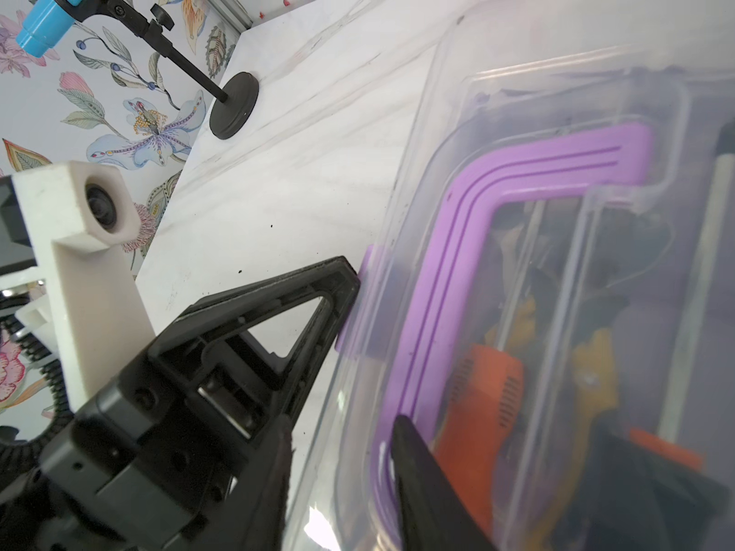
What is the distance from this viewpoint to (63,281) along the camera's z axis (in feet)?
0.33

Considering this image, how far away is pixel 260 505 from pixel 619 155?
114 millimetres

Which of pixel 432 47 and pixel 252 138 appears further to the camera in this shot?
pixel 252 138

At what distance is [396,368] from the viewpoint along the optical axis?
0.348 ft

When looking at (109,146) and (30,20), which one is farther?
(109,146)

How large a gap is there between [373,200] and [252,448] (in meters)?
0.22

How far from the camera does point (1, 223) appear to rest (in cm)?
9.5

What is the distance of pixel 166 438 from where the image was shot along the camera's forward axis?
104mm

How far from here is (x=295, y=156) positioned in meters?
0.37

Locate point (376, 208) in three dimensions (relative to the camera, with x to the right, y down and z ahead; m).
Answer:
(0.007, -0.059, 0.287)

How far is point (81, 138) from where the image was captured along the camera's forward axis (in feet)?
1.54

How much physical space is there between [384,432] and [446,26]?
0.35 metres

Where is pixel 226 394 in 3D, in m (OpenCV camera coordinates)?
(-0.057, 0.045, 0.121)

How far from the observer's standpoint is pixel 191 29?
1.808 ft

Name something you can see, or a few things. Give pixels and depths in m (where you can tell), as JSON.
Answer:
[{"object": "purple handle", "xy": [460, 239], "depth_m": 0.104}, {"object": "orange tool handle", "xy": [483, 386]}]

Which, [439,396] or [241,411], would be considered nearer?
[439,396]

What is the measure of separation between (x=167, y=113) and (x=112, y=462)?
26.17 inches

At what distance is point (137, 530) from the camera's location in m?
0.09
